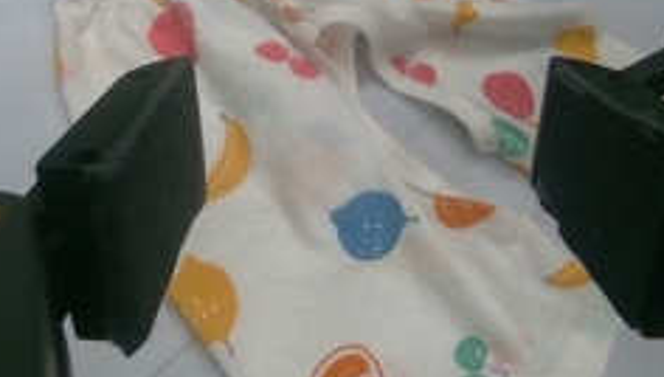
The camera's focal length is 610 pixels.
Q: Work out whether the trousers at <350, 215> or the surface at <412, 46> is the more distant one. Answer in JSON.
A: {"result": "surface at <412, 46>"}
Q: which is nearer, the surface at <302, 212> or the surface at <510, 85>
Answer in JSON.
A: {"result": "surface at <302, 212>"}
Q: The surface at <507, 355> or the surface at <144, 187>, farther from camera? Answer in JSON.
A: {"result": "surface at <507, 355>"}
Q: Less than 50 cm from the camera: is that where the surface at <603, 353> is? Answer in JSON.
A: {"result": true}
